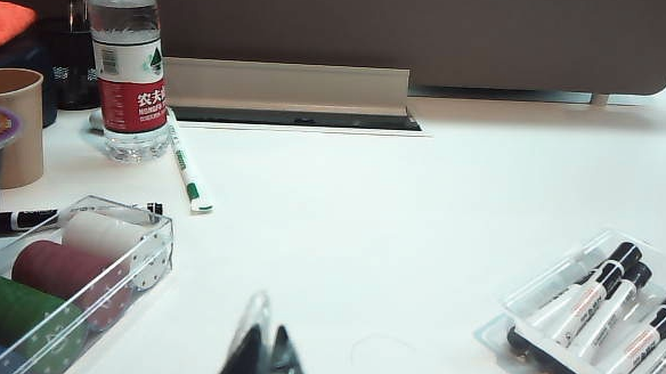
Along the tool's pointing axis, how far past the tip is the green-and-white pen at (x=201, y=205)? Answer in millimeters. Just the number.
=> 301
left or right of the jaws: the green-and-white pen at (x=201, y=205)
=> left
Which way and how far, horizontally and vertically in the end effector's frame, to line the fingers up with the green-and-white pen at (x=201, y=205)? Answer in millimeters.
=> left 94, down 190
